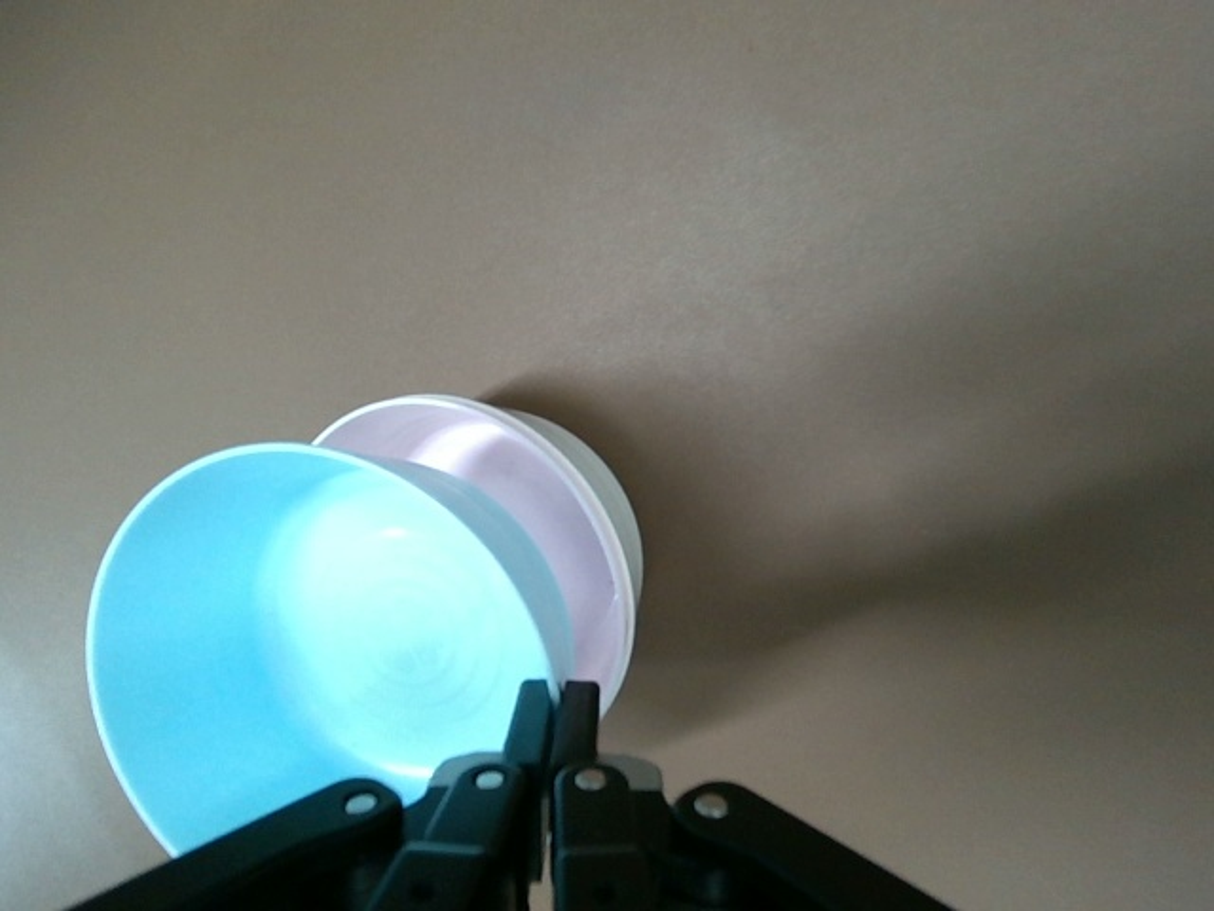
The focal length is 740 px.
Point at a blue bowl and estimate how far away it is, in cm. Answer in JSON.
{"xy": [313, 617], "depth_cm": 19.1}
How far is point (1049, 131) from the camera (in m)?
0.19
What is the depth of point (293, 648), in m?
0.19
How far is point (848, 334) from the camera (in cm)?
21.4
